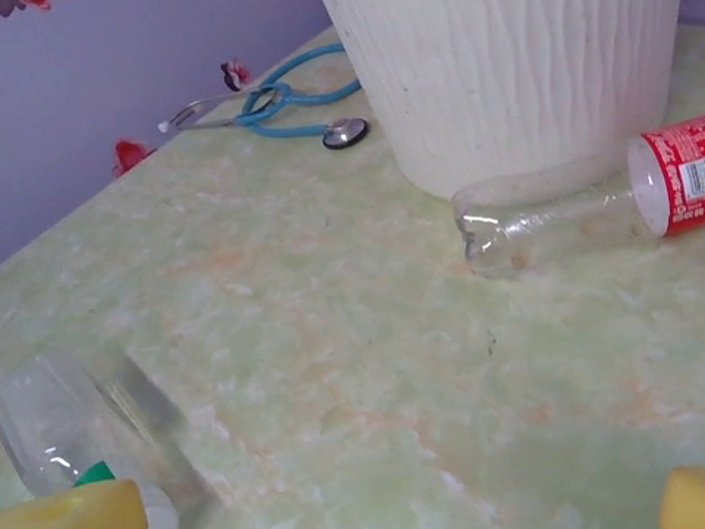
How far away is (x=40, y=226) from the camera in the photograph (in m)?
0.697

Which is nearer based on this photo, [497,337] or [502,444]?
[502,444]

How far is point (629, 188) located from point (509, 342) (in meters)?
0.115

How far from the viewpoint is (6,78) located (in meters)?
0.628

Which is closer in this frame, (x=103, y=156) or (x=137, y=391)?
(x=137, y=391)

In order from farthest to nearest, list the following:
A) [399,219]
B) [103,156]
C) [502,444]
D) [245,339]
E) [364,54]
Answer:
[103,156]
[399,219]
[245,339]
[364,54]
[502,444]

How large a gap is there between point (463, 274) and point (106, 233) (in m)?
0.380

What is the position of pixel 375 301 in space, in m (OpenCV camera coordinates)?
(0.017, 0.025, 0.391)

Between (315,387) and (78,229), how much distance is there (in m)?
0.381

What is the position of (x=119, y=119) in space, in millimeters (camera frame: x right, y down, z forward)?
(-280, -175, 711)

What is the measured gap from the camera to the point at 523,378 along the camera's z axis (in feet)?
1.017

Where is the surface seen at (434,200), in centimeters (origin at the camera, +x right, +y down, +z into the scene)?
(6.4, -5.0, 44.3)

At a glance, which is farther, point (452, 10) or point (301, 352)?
point (301, 352)

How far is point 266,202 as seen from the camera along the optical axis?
20.54 inches

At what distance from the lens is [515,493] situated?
270 mm

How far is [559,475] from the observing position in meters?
0.267

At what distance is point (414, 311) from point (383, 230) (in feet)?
0.291

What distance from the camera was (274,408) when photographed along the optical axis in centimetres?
35.8

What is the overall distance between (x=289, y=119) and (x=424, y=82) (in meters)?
0.289

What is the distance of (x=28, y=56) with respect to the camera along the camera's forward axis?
2.077 ft

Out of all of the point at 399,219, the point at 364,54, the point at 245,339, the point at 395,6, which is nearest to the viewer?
the point at 395,6

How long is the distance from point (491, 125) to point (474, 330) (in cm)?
12.9

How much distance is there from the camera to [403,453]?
305 mm
